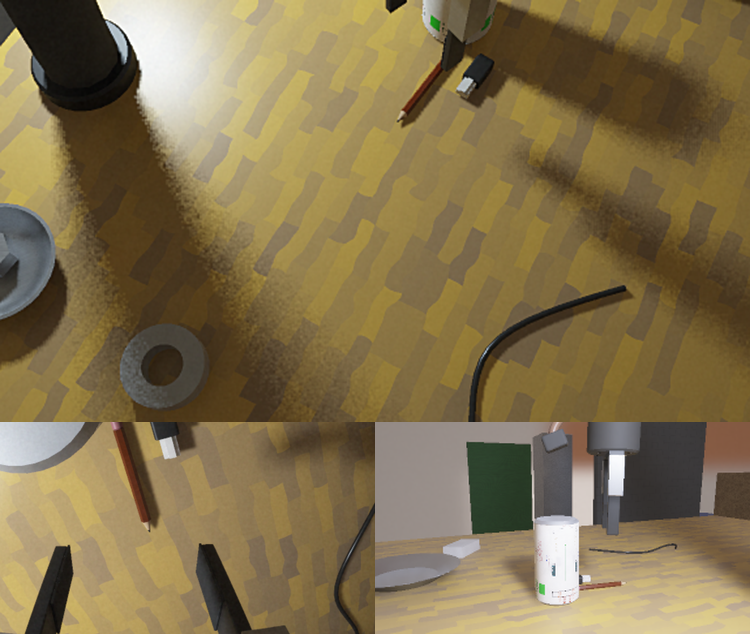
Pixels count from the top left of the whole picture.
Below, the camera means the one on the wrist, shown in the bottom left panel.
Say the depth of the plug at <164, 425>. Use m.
About 0.198 m.

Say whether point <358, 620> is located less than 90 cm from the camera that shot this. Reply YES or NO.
YES

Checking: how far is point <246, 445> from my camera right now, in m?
Approximately 0.227 m.

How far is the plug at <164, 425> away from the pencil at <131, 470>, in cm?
4.0 cm or so.

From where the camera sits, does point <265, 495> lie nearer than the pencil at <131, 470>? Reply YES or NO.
NO

